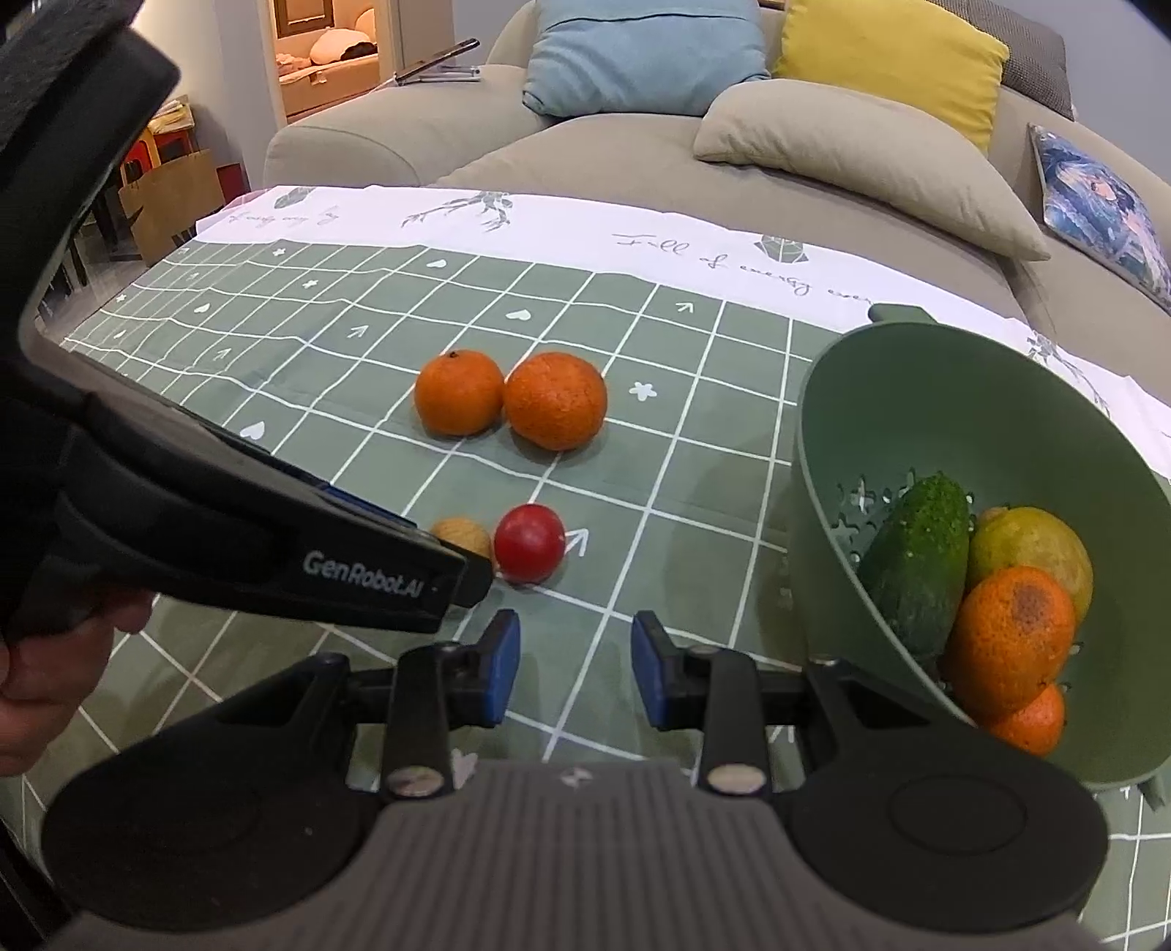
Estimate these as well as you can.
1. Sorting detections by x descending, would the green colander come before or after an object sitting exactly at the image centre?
before
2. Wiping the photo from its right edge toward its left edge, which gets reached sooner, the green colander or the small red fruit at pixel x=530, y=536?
the green colander
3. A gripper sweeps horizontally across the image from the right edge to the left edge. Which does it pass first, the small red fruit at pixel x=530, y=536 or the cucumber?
the cucumber
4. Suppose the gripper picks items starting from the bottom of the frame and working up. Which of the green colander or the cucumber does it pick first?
the cucumber
